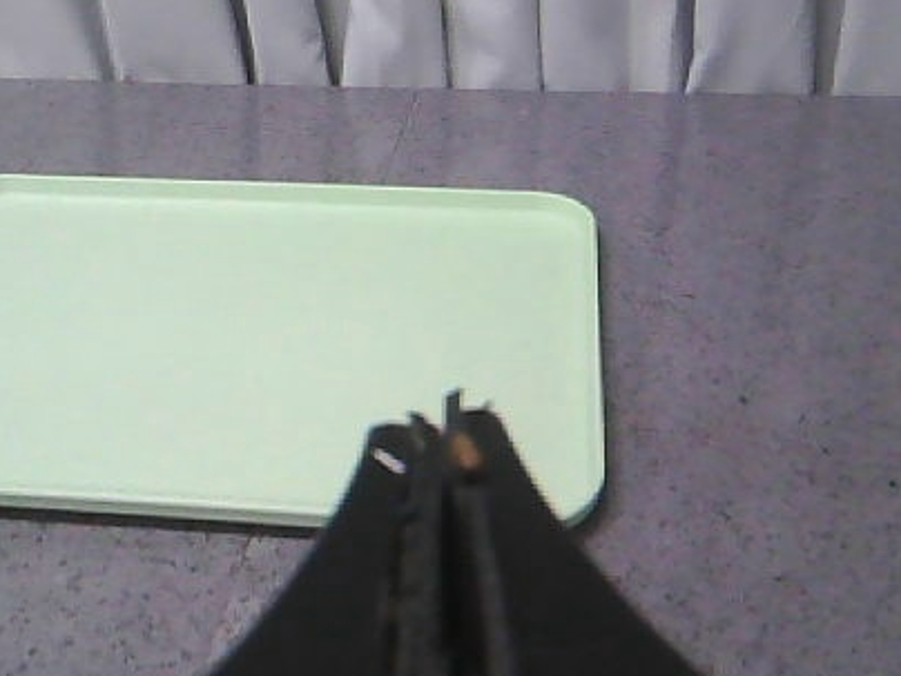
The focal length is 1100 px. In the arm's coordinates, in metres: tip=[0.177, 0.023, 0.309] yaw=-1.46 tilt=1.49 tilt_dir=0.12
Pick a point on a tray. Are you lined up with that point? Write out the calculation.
Tray: at (172, 349)
Spot straight below the gripper: below the picture
Error right in the picture ≈ -0.128 m
Error up in the picture ≈ 0.325 m
Picture right, in the arm's axes = (cos(yaw), sin(yaw)) = (cos(-1.46), sin(-1.46)) = (0.111, -0.994)
Picture up, in the arm's axes = (-sin(yaw), cos(yaw)) = (0.994, 0.111)
Move = error right · picture right + error up · picture up = -0.128 · (0.111, -0.994) + 0.325 · (0.994, 0.111) = (0.309, 0.163) m
Target = tip + move = (0.177, 0.023) + (0.309, 0.163) = (0.486, 0.186) m
Distance to move = √(0.309² + 0.163²) = 0.349 m
Lined up (within 0.02 m)? 0.349 ≥ 0.02, so no
